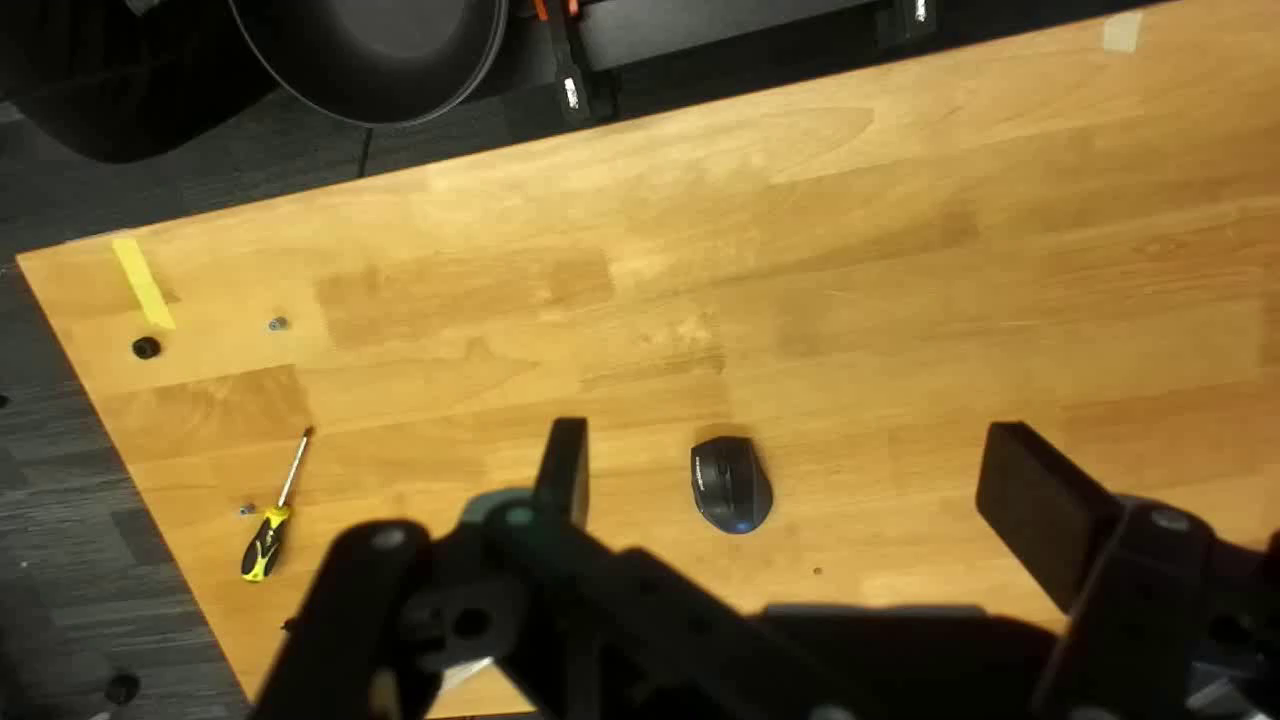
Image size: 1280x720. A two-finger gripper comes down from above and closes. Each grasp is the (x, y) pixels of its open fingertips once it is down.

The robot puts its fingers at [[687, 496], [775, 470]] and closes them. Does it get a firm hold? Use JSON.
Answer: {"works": true}

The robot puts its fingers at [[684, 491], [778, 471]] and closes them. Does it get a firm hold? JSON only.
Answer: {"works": true}

